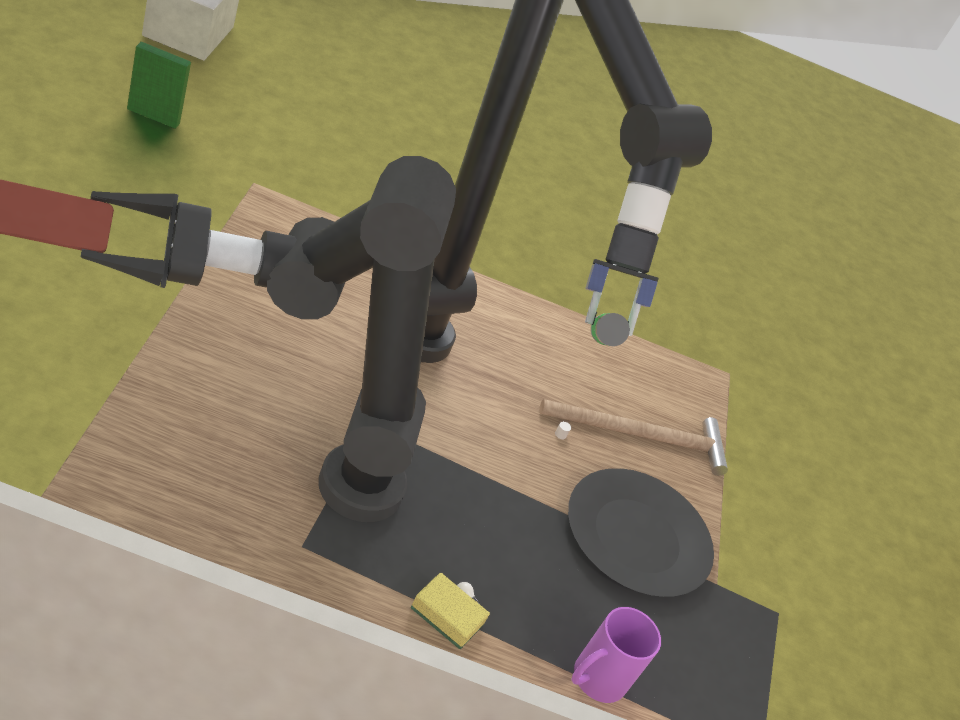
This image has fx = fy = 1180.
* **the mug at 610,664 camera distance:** 1.54 m
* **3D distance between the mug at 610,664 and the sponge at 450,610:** 0.22 m
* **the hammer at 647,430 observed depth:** 1.97 m
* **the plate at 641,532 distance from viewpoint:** 1.83 m
